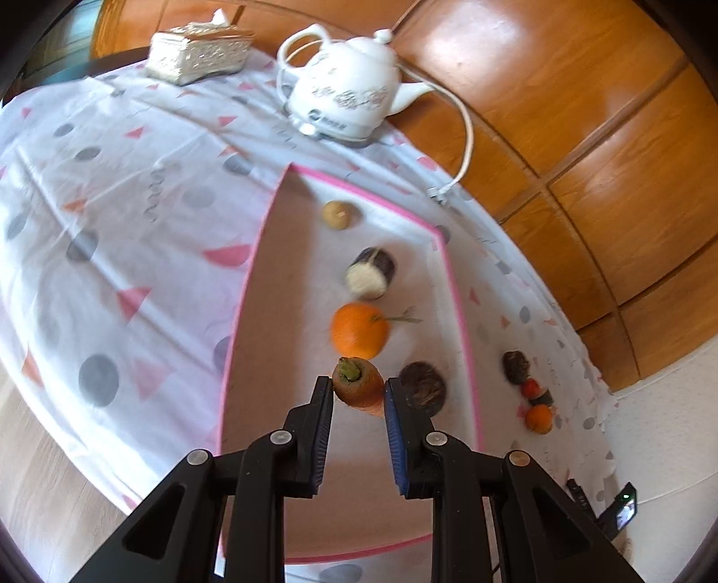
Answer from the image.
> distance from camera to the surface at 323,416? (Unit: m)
0.083
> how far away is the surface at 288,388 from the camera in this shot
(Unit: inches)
6.1
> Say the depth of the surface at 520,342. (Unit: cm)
35.8
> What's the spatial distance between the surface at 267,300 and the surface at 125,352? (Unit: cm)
9.9
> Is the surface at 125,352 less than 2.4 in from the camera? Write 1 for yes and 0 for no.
0
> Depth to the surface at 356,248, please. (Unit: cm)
24.3
